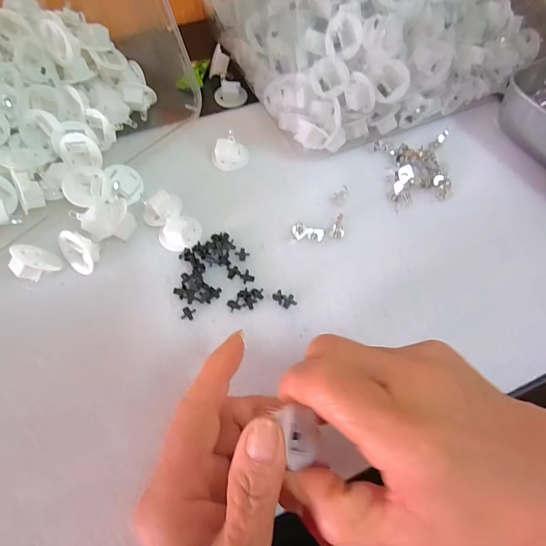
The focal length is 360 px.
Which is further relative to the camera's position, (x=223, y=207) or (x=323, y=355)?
(x=223, y=207)

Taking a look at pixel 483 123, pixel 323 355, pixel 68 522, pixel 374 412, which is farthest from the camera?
pixel 483 123

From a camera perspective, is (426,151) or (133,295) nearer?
(133,295)

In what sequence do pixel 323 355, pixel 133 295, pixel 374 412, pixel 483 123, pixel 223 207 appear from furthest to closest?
pixel 483 123
pixel 223 207
pixel 133 295
pixel 323 355
pixel 374 412

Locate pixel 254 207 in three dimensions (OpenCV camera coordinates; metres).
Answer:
(-0.015, -0.054, 0.295)

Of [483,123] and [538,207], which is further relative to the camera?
[483,123]

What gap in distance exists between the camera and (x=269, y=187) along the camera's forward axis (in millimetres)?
306

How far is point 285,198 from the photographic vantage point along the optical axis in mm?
299

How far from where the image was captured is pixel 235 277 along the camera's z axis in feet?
0.864

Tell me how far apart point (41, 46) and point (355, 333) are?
343mm

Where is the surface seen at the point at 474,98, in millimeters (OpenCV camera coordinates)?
(191, -165, 339)

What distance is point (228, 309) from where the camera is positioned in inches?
9.97

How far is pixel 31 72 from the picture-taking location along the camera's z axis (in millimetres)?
304

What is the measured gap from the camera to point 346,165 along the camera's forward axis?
1.025 feet

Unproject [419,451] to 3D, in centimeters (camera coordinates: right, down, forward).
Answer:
(4.9, 6.0, 12.0)

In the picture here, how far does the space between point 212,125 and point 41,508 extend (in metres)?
0.307

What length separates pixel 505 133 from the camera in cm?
32.9

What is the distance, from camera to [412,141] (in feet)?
1.054

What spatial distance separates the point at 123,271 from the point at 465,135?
31.9 cm

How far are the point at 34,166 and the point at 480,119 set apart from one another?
39.0cm

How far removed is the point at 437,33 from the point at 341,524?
34.1cm

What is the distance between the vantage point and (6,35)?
300 mm

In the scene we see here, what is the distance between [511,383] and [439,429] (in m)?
0.144
